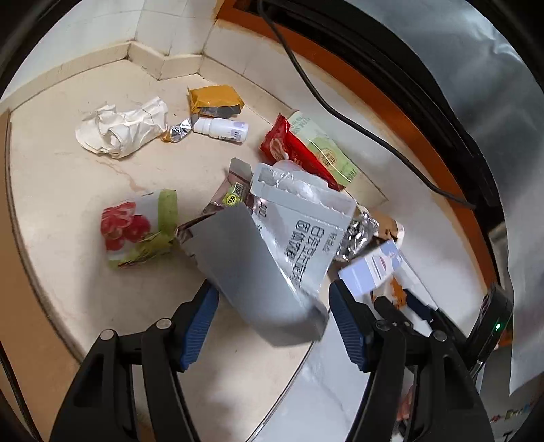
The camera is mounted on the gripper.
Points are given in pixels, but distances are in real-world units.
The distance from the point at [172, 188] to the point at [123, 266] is 8.2 cm.
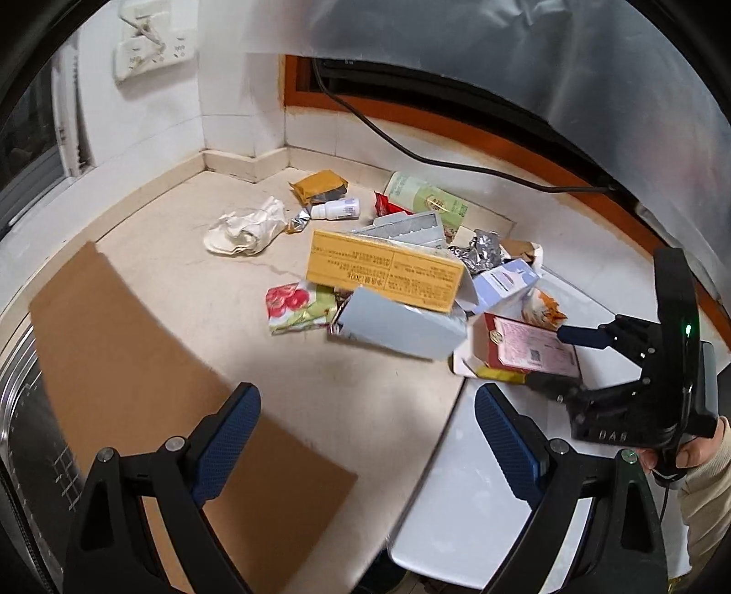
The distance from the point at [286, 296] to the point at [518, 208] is 30.5 cm.
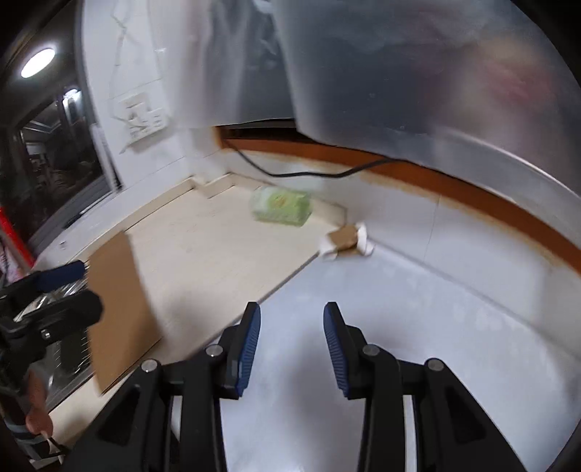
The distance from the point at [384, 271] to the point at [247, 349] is 26.1 cm.
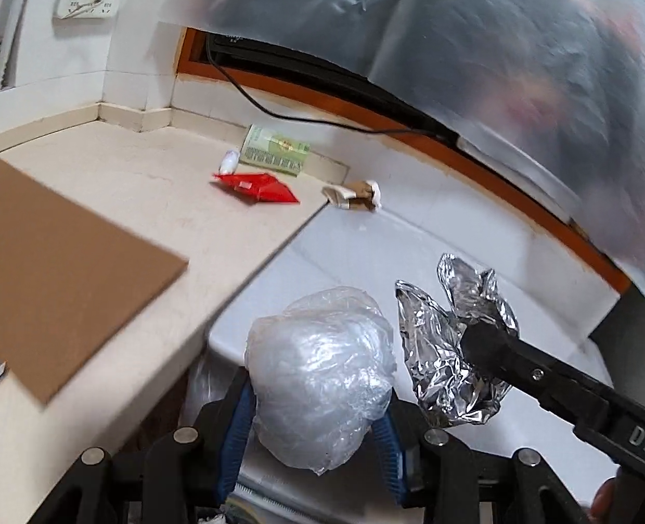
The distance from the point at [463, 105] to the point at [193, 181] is 37.1 cm.
